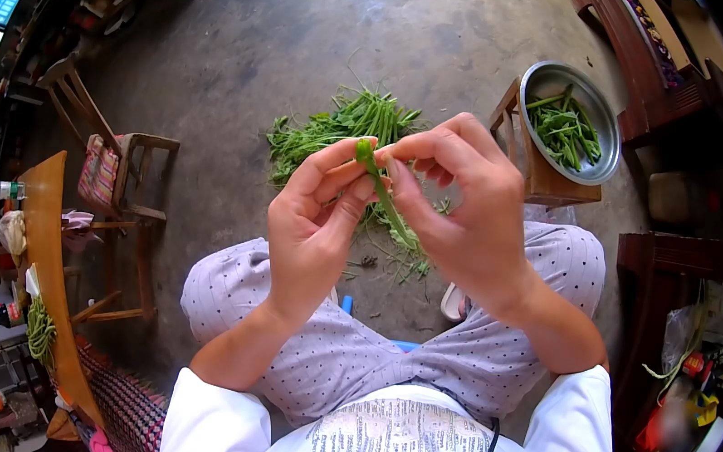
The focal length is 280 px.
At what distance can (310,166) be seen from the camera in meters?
0.18

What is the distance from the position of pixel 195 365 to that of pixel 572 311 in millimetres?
407

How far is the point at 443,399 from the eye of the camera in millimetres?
365

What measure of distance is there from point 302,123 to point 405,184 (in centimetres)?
76.0

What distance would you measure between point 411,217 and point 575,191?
521mm

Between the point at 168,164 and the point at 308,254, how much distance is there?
3.543 feet

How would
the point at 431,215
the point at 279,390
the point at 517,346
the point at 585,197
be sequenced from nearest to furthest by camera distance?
1. the point at 431,215
2. the point at 517,346
3. the point at 279,390
4. the point at 585,197

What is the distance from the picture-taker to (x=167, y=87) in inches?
36.52

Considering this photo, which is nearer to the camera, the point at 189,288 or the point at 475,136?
the point at 475,136

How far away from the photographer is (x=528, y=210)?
68.0 cm

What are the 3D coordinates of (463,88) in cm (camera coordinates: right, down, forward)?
(32.8, -43.8, 77.5)

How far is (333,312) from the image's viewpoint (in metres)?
0.48

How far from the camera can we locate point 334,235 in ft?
0.60

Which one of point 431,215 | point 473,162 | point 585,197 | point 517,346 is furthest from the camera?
point 585,197

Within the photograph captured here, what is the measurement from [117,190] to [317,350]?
82.1 centimetres

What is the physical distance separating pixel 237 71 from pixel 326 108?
433 mm

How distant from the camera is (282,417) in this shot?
402mm

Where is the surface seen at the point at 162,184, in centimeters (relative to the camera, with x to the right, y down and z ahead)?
(-81.0, -18.3, 92.6)

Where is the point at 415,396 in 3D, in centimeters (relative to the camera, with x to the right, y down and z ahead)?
(8.6, 25.9, 36.4)

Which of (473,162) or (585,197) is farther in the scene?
(585,197)

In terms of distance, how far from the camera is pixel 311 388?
0.37 meters

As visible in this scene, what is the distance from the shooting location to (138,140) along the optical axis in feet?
2.28

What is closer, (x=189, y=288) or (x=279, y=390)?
(x=189, y=288)
